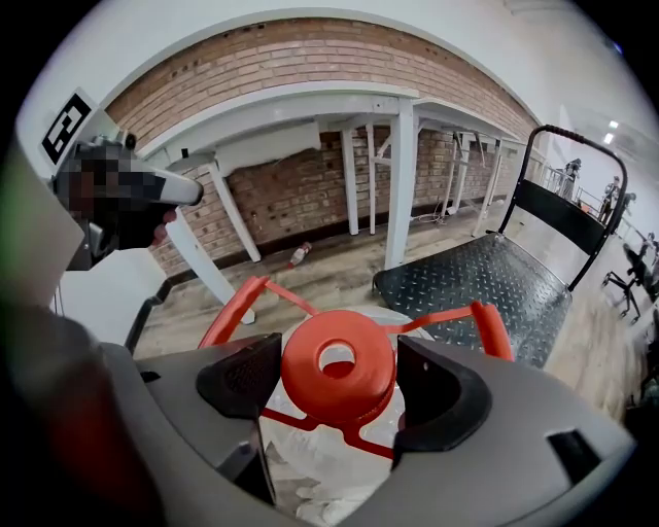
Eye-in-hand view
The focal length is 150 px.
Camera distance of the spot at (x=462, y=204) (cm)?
130.3 centimetres
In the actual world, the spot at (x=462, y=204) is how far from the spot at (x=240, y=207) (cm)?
199.4 centimetres
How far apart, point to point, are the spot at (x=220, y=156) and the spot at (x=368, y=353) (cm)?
78.8 centimetres
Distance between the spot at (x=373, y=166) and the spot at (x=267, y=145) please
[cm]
57.7 centimetres
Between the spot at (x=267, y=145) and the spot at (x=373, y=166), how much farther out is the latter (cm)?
28.1 centimetres
